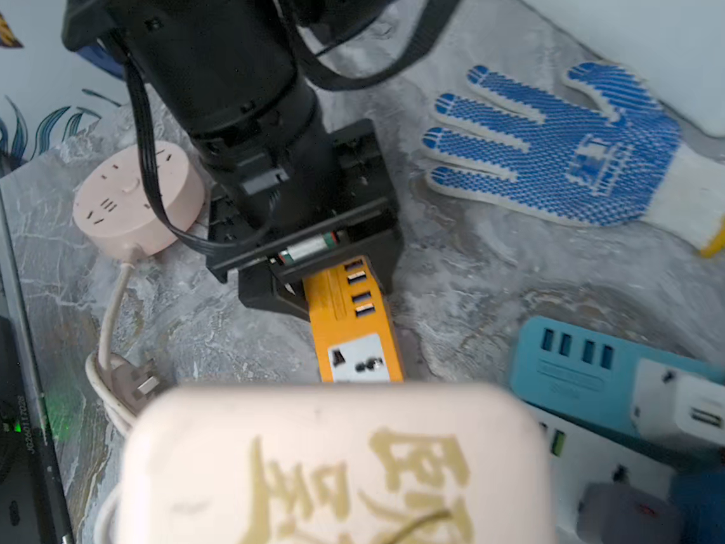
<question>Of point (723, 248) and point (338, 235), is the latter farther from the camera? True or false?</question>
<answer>False.</answer>
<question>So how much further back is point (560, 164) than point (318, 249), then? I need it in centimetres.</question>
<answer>Around 12.0cm.</answer>
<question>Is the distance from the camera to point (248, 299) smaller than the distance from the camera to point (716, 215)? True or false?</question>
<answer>True.</answer>
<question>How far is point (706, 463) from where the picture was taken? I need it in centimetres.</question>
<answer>Around 21.5cm.</answer>
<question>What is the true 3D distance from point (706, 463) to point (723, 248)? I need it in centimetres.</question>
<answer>Around 14.8cm.</answer>
